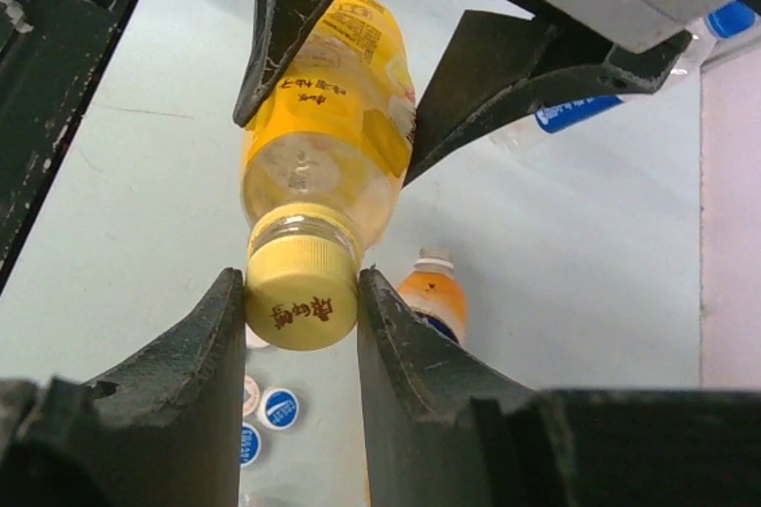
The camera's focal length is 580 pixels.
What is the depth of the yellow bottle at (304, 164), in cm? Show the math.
True span ≈ 5.2 cm
Endpoints: (245, 145), (397, 196)
Span in the image = √((397 − 245)² + (196 − 145)²) = 160 px
Distance from the camera = focal length × true span ÷ span in the image = 580 × 5.2 ÷ 160 = 18.9 cm
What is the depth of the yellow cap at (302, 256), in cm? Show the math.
True span ≈ 3.6 cm
Endpoints: (298, 350), (305, 204)
Span in the image = √((305 − 298)² + (350 − 204)²) = 146 px
Distance from the camera = focal length × true span ÷ span in the image = 580 × 3.6 ÷ 146 = 14.3 cm
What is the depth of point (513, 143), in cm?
60.7
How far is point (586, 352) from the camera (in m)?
0.585
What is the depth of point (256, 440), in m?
0.405
